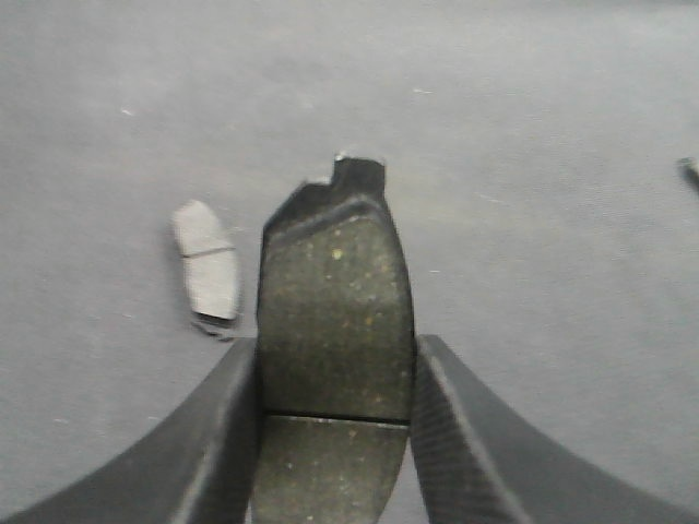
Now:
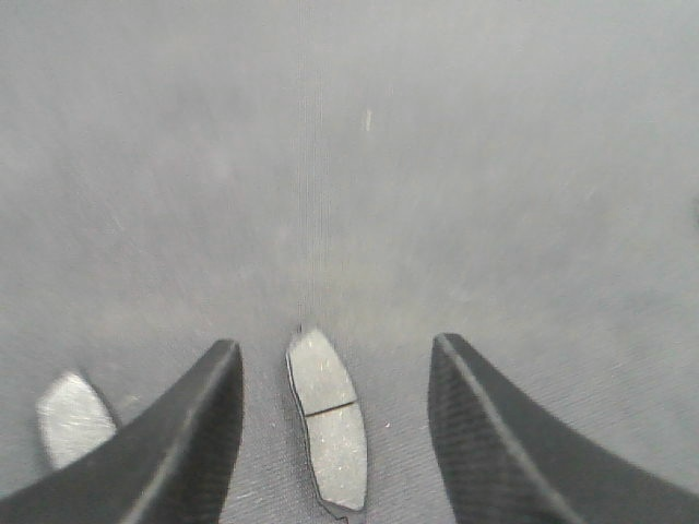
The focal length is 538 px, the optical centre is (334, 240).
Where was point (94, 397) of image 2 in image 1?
[213, 218]
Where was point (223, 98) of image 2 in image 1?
[308, 66]
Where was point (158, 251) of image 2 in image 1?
[259, 146]
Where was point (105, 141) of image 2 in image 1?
[222, 80]
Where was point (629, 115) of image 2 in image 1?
[622, 108]
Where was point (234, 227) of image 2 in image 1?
[315, 139]
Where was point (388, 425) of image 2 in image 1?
[434, 270]
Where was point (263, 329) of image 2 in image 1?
hidden
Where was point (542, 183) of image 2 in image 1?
[554, 141]
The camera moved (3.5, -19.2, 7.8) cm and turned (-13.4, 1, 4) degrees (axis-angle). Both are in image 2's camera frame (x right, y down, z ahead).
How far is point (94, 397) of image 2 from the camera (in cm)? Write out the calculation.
Same point in image 1: (213, 218)
Lens distortion: small
With the camera's turn undone = (213, 218) rotated by (13.4, -1, -4) degrees = (193, 97)
Parallax in y = 97 - 397 = -300 px
Pixels from centre = 97 - 240 = -143 px
Depth = (focal length * move down - pixels from centre * move ahead) / parallax = (538 * (-19.2) - (-143) * 7.8) / (-300) = (-10329.6 - (-1115.4)) / (-300) = -9214.2 / (-300) = 30.7 cm
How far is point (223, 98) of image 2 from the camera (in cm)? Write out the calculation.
Same point in image 1: (308, 66)
Lens distortion: small
With the camera's turn undone = (308, 66) rotated by (13.4, -1, -4) degrees = (277, -85)
Parallax in y = -85 - 98 = -183 px
Pixels from centre = -85 - 240 = -325 px
Depth = (focal length * move down - pixels from centre * move ahead) / parallax = (538 * (-19.2) - (-325) * 7.8) / (-183) = (-10329.6 - (-2535)) / (-183) = -7794.6 / (-183) = 42.6 cm
